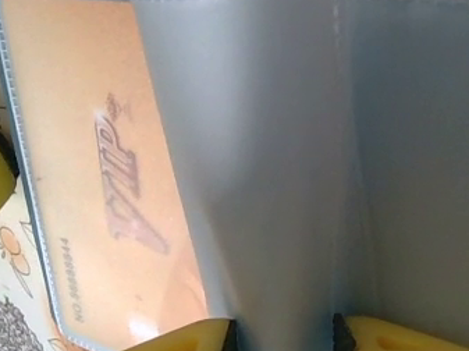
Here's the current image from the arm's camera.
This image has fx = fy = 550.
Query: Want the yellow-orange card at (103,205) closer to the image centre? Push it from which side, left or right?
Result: left
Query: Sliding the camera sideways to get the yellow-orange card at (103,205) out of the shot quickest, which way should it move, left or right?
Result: right
